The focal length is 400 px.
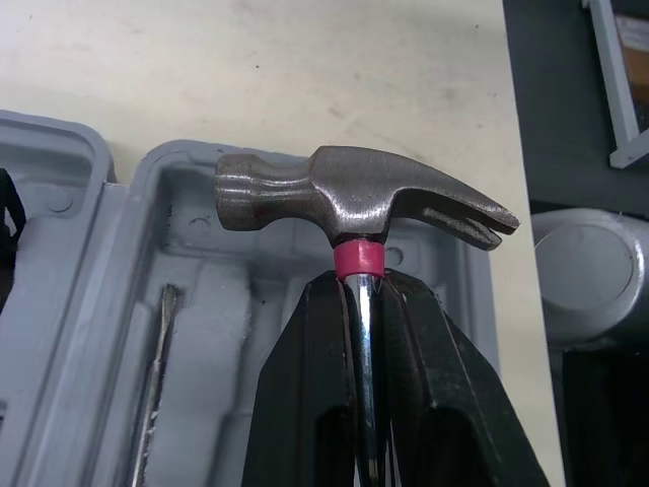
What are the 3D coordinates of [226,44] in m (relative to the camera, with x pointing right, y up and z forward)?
(-0.045, 0.090, 0.178)

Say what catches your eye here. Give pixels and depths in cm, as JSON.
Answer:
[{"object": "tool case", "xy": [204, 336], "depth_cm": 11.7}, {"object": "hammer", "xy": [355, 194], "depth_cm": 9.5}]

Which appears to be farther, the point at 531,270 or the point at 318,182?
the point at 531,270

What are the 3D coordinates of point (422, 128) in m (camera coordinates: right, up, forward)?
(0.043, 0.052, 0.180)

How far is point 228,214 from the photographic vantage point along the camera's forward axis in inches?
3.83

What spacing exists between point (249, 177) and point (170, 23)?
12.5 cm

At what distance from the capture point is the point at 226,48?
0.18m

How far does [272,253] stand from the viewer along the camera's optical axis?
13.3 centimetres

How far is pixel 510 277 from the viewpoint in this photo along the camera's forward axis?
0.16 meters

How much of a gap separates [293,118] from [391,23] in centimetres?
7.9

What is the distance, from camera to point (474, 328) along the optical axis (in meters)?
0.13

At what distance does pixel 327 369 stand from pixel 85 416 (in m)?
0.08

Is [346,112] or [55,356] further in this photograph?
[346,112]

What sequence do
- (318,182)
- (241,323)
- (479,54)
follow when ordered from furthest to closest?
(479,54)
(241,323)
(318,182)

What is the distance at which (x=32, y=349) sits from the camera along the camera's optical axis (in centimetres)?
10.7

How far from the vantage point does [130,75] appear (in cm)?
16.4

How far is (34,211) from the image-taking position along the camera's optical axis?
129 mm

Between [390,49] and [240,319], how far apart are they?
0.489 ft
